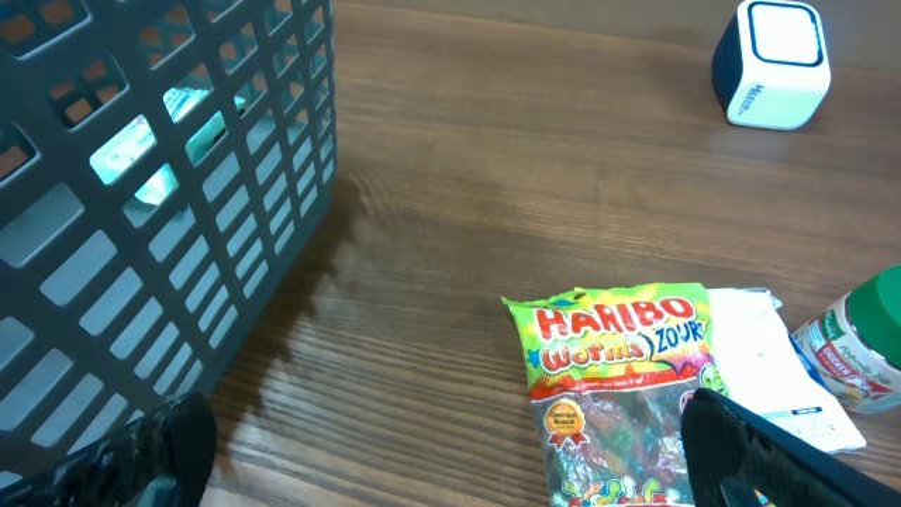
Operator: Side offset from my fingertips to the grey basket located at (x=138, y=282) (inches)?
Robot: left: 5.0 in
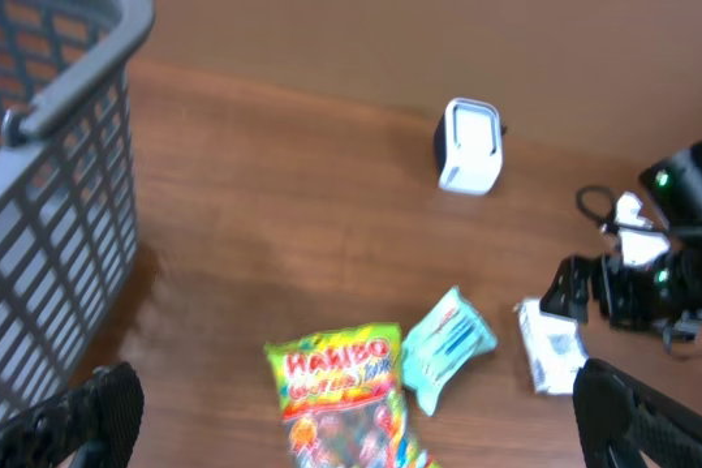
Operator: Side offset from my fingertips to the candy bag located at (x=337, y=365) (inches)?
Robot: left: 0.9 in
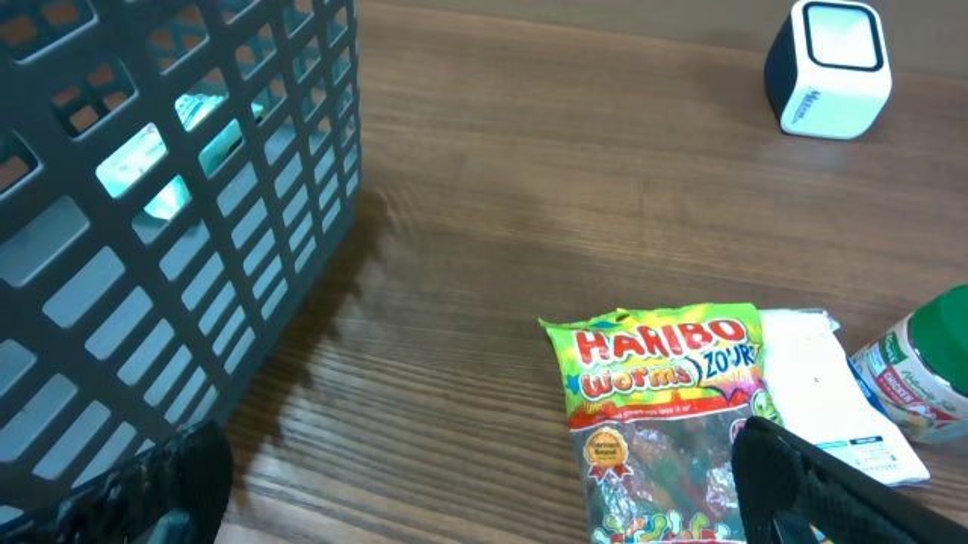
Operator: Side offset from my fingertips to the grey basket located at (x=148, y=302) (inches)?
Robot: left: 5.2 in
